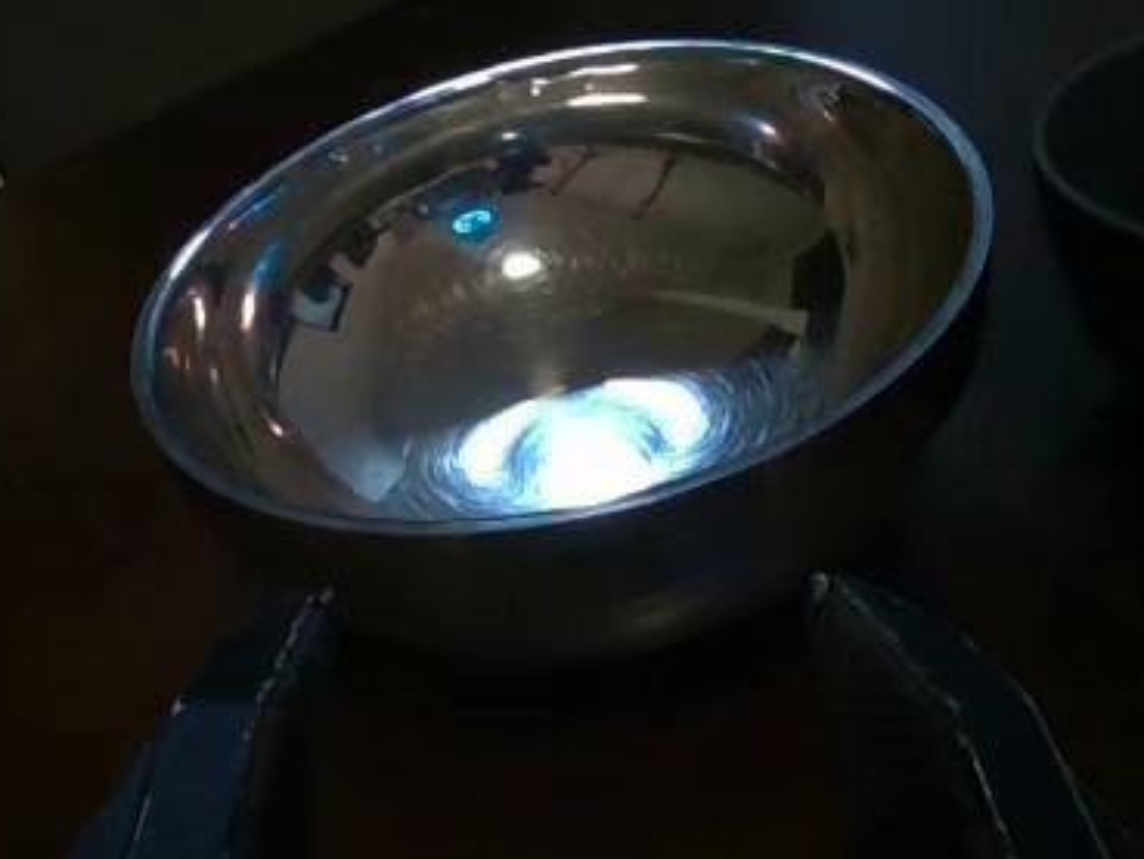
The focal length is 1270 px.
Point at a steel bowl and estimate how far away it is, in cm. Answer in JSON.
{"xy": [572, 345], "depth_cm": 29.6}
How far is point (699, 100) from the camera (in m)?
0.28
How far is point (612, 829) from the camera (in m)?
0.22
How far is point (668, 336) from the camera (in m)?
0.29
